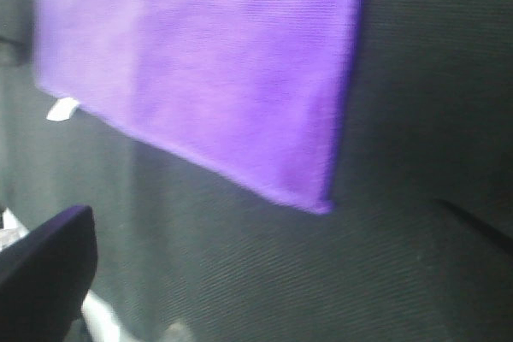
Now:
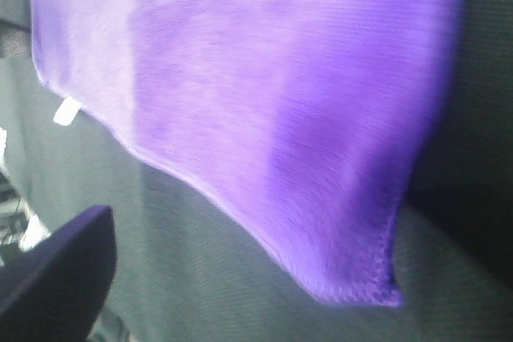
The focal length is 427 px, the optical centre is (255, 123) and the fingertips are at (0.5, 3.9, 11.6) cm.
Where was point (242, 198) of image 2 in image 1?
[219, 149]
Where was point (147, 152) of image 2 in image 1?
[141, 130]
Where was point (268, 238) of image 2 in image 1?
[240, 172]
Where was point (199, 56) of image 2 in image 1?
[187, 48]
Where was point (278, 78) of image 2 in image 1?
[250, 57]
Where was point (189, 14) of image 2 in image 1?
[181, 17]
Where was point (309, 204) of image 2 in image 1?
[273, 141]
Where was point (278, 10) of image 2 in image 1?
[251, 10]
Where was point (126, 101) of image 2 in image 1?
[123, 90]
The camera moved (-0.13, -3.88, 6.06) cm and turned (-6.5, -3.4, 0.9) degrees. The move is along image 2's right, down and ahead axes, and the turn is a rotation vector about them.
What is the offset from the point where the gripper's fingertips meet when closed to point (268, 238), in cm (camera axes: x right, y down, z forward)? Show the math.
In image 1: (240, 172)
Lens distortion: small
With the camera's turn undone = (240, 172) rotated by (6.5, 3.4, -0.9) degrees = (266, 123)
Shift in y = 123 - 238 = -115 px
Pixels from centre = 123 - 123 = 0 px
Depth = (focal length * move down - pixels from centre * move ahead) / shift = (427 * (-3.88) - 0 * 6.06) / (-115) = (-1656.76 - 0) / (-115) = -1656.76 / (-115) = 14.4 cm
Right of the camera = (x - centre x) * depth / focal length = (268 - 255) * 14.4 / 427 = 0.4 cm
Down from the camera = (y - centre y) * depth / focal length = (238 - 123) * 14.4 / 427 = 3.9 cm
Offset = (right, down, depth) - fingertips = (0.4, 3.9, 14.4) - (0.5, 3.9, 11.6) = (-0.1, 0.0, 2.8) cm
Between the fingers? no
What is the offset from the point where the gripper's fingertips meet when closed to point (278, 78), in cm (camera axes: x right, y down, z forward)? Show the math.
In image 1: (250, 57)
Lens distortion: small
With the camera's turn undone = (250, 57) rotated by (6.5, 3.4, -0.9) degrees = (274, 6)
Shift in y = 6 - 78 = -72 px
Pixels from centre = 6 - 123 = -117 px
Depth = (focal length * move down - pixels from centre * move ahead) / shift = (427 * (-3.88) - (-117) * 6.06) / (-72) = (-1656.76 - (-709.02)) / (-72) = -947.74 / (-72) = 13.2 cm
Right of the camera = (x - centre x) * depth / focal length = (278 - 255) * 13.2 / 427 = 0.7 cm
Down from the camera = (y - centre y) * depth / focal length = (78 - 123) * 13.2 / 427 = -1.4 cm
Offset = (right, down, depth) - fingertips = (0.7, -1.4, 13.2) - (0.5, 3.9, 11.6) = (0.2, -5.3, 1.6) cm
Between the fingers? no
